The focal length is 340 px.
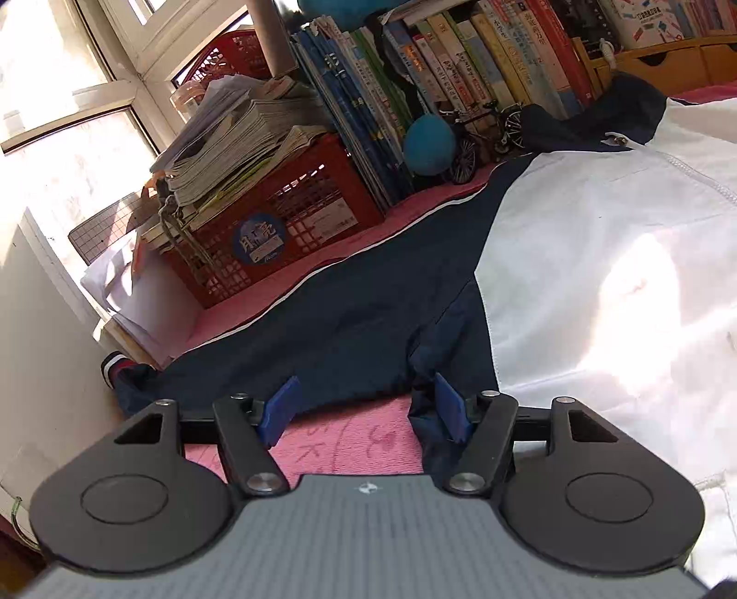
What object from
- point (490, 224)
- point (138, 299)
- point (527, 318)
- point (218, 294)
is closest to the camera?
point (527, 318)

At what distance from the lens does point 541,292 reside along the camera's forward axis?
0.541 ft

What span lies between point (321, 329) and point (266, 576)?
0.237 metres

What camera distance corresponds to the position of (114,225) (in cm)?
46.7

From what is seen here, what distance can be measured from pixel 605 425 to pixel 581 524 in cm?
4.2

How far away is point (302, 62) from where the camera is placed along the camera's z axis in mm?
354

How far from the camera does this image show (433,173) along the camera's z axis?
398mm

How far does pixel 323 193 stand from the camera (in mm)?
439

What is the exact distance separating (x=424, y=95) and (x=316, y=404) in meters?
0.395

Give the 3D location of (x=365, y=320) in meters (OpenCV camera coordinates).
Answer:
(-0.002, 0.016, 0.250)

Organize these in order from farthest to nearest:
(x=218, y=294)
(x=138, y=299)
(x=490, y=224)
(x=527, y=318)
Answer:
1. (x=218, y=294)
2. (x=138, y=299)
3. (x=490, y=224)
4. (x=527, y=318)

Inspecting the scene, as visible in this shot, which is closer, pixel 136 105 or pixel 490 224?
pixel 490 224

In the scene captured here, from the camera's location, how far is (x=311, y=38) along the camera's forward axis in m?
0.342

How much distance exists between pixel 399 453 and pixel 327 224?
1.201 ft

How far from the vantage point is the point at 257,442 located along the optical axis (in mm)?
75

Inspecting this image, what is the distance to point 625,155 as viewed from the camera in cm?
21.7

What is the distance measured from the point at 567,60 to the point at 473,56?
13.2 centimetres

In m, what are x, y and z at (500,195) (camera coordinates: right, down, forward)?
(0.114, -0.089, 0.273)

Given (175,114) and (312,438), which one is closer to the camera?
(312,438)

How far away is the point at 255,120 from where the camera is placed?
34.8 centimetres

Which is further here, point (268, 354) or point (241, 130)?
point (241, 130)

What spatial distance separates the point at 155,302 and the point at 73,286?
0.150m

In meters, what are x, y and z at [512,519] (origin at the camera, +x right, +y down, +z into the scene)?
(0.025, 0.038, 0.046)
